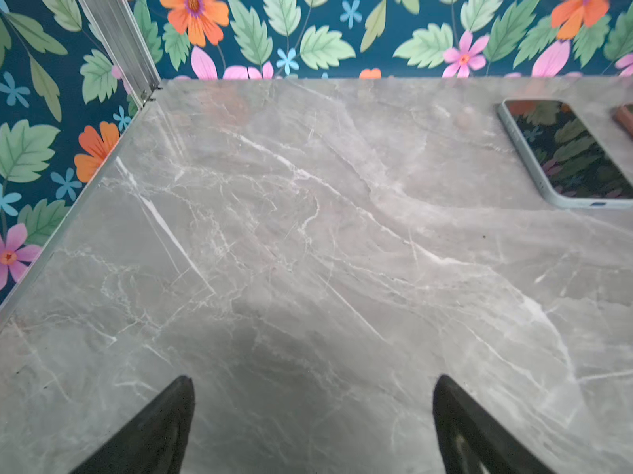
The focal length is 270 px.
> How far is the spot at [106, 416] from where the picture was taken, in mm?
I'd estimate 158 mm.
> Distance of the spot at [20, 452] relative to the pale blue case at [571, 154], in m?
Estimated: 0.487 m.
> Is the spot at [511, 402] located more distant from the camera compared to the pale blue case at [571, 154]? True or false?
False
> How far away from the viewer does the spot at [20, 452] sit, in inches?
Depth: 5.9 in.
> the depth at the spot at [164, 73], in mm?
Roughly 411 mm from the viewpoint.
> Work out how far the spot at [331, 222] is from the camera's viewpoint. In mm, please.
About 238 mm from the camera.
